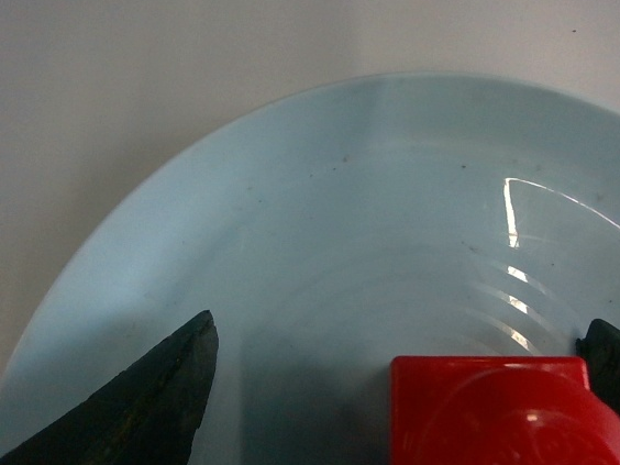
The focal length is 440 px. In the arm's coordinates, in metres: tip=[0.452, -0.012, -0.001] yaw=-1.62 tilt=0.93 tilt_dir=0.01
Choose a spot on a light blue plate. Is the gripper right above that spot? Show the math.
Light blue plate: pixel (330, 232)
Where the gripper would land: (399, 332)
Gap right in the picture ≈ -0.018 m
Gap up in the picture ≈ 0.025 m
Picture right, in the arm's axes = (cos(yaw), sin(yaw)) = (cos(-1.62), sin(-1.62)) = (-0.049, -0.999)
Picture up, in the arm's axes = (-sin(yaw), cos(yaw)) = (0.999, -0.049)
Move = gap right × picture right + gap up × picture up = -0.018 × (-0.049, -0.999) + 0.025 × (0.999, -0.049) = (0.026, 0.017) m
Goal = tip + move = (0.452, -0.012) + (0.026, 0.017) = (0.478, 0.005) m
Length of the move = √(0.026² + 0.017²) = 0.031 m
Lined up (within 0.02 m)? 0.031 ≥ 0.02, so no
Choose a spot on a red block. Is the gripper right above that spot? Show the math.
Red block: pixel (506, 425)
Where the gripper would land: (399, 332)
Gap right in the picture ≈ 0.015 m
Gap up in the picture ≈ -0.019 m
Picture right, in the arm's axes = (cos(yaw), sin(yaw)) = (cos(-1.62), sin(-1.62)) = (-0.049, -0.999)
Picture up, in the arm's axes = (-sin(yaw), cos(yaw)) = (0.999, -0.049)
Move = gap right × picture right + gap up × picture up = 0.015 × (-0.049, -0.999) + (-0.019) × (0.999, -0.049) = (-0.020, -0.014) m
Goal = tip + move = (0.452, -0.012) + (-0.020, -0.014) = (0.432, -0.026) m
Length of the move = √((-0.020)² + (-0.014)²) = 0.024 m
Lined up (within 0.02 m)? 0.024 ≥ 0.02, so no
